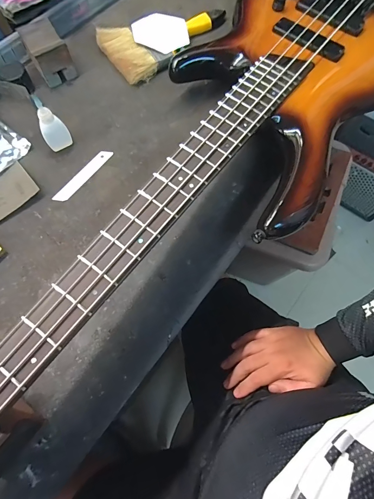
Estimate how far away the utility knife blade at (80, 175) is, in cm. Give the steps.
Edge pixels: (57, 201), (109, 151)
Actual size ~ 10.1 cm
Apparent size = sqrt((109 - 57)**2 + (201 - 151)**2) = 72 px
Focal length ~ 300 px
Distance from the camera = focal length * actual size / apparent size = 300 * 10.1 / 72 = 42.1 cm
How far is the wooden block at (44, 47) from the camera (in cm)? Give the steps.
Edge pixels: (32, 21), (65, 82)
Actual size ~ 10.9 cm
Apparent size = sqrt((65 - 32)**2 + (82 - 21)**2) = 69 px
Distance from the camera = focal length * actual size / apparent size = 300 * 10.9 / 69 = 47.4 cm
